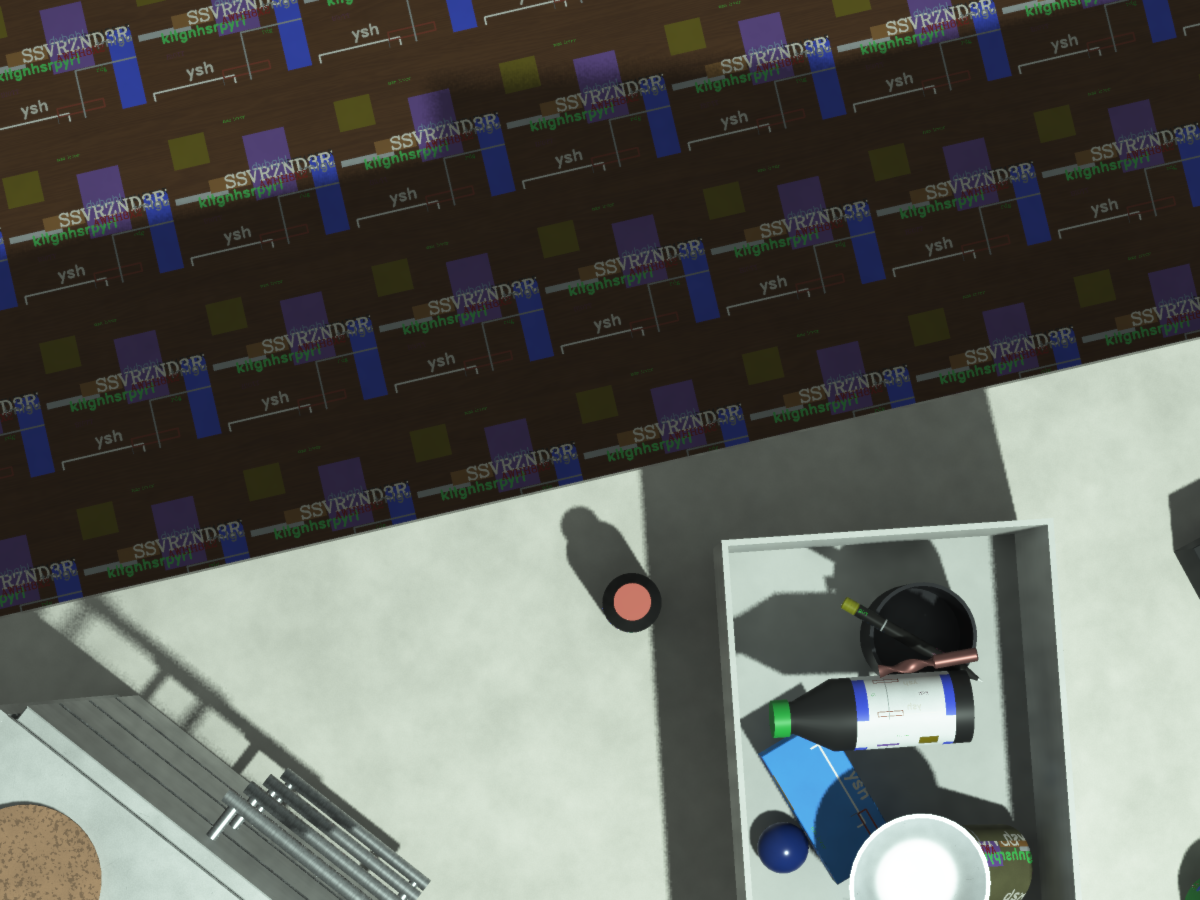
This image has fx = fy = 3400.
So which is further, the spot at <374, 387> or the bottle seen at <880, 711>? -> the spot at <374, 387>
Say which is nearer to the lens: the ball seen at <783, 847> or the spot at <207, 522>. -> The ball seen at <783, 847> is closest.
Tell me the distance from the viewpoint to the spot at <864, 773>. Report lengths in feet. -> Looks like 9.4 feet.
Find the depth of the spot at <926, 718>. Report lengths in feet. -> Close to 8.9 feet.
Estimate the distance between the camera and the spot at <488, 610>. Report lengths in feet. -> I'd say 9.4 feet.
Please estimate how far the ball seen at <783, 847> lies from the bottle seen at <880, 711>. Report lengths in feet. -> Somewhere around 0.6 feet.
